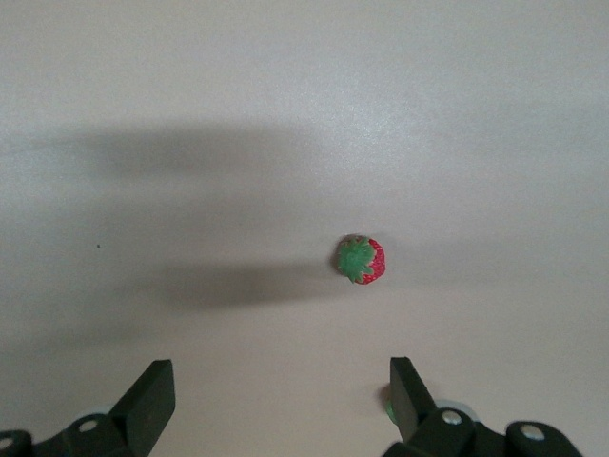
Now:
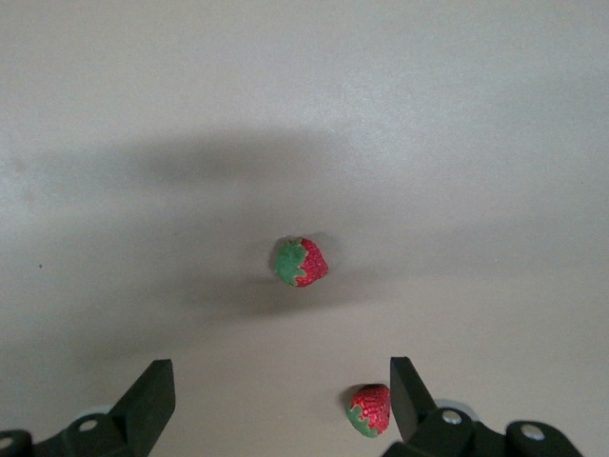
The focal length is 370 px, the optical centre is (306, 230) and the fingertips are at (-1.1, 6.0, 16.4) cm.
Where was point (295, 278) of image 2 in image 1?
[362, 275]
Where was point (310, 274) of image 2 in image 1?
[376, 272]
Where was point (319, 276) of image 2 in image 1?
[381, 274]
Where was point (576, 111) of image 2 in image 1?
out of view
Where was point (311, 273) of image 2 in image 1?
[377, 272]
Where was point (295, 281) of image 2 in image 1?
[361, 278]
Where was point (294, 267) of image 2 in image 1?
[363, 265]
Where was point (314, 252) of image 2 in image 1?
[380, 252]
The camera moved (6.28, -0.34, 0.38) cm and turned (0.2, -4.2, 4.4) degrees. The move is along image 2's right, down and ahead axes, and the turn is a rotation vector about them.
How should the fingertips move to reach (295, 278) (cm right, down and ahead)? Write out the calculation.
In image 1: (362, 275)
Lens distortion: small
Corrected for the turn = (362, 275) rotated by (-0.2, 4.2, -4.4) degrees = (394, 271)
Disparity in x = 394 - 295 = 99 px
Pixels from centre = 394 - 306 = 88 px
Depth = (focal length * move right - pixels from centre * move ahead) / disparity = (370 * 6.28 - 88 * 0.38) / 99 = (2323.6 - 33.44) / 99 = 2290.16 / 99 = 23.1 cm
Right of the camera = (x - centre x) * depth / focal length = (295 - 306) * 23.1 / 370 = -0.7 cm
Down from the camera = (y - centre y) * depth / focal length = (278 - 230) * 23.1 / 370 = 3.0 cm
Offset = (right, down, depth) - fingertips = (-0.7, 3.0, 23.1) - (-1.1, 6.0, 16.4) = (0.4, -3.0, 6.7) cm
Between the fingers? no
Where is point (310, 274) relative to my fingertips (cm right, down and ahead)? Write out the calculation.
In image 1: (376, 272)
Lens distortion: small
Corrected for the turn = (376, 272) rotated by (-0.2, 4.2, -4.4) degrees = (408, 267)
Disparity in x = 408 - 310 = 98 px
Pixels from centre = 408 - 306 = 102 px
Depth = (focal length * move right - pixels from centre * move ahead) / disparity = (370 * 6.28 - 102 * 0.38) / 98 = (2323.6 - 38.76) / 98 = 2284.84 / 98 = 23.3 cm
Right of the camera = (x - centre x) * depth / focal length = (310 - 306) * 23.3 / 370 = 0.3 cm
Down from the camera = (y - centre y) * depth / focal length = (274 - 230) * 23.3 / 370 = 2.8 cm
Offset = (right, down, depth) - fingertips = (0.3, 2.8, 23.3) - (-1.1, 6.0, 16.4) = (1.4, -3.2, 6.9) cm
Between the fingers? no
